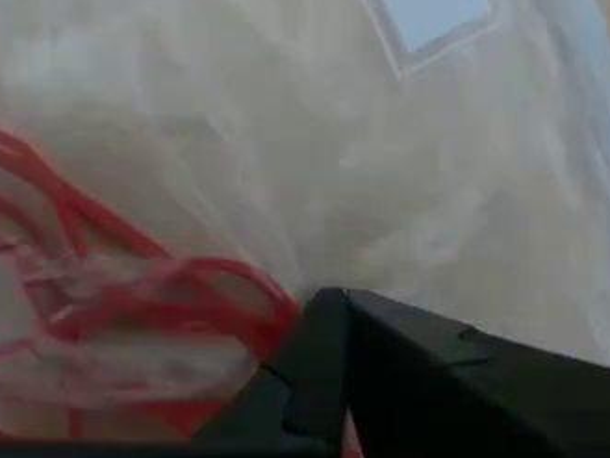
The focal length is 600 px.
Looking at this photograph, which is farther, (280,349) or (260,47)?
(260,47)

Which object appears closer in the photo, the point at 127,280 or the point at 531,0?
the point at 127,280

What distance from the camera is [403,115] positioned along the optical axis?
0.110 metres

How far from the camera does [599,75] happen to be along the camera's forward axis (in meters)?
0.122

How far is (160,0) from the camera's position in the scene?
0.092m

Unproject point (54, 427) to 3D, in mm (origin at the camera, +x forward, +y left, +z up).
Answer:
(94, 40, -31)

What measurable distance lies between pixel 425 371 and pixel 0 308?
0.064 metres

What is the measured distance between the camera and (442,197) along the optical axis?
0.370 ft

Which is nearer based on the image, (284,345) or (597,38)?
(284,345)

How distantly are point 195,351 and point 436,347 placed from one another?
45 mm

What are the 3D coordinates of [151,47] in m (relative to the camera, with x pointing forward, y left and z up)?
(0.092, 0.024, 0.028)

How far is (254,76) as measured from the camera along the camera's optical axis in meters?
0.098

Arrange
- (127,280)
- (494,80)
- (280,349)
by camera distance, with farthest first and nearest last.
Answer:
(494,80)
(127,280)
(280,349)

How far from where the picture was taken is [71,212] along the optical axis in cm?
9.0

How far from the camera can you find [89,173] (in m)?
0.091

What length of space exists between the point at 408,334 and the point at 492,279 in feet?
0.163

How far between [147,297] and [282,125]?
0.117ft

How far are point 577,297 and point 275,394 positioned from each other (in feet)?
0.276

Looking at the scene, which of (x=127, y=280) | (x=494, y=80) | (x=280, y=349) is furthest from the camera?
(x=494, y=80)

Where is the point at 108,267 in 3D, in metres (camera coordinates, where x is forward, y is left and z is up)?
(0.093, 0.031, -0.006)

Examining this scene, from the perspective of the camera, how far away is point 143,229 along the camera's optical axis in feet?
0.307

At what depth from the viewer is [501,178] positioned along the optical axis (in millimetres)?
117

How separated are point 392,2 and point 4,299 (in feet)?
0.270
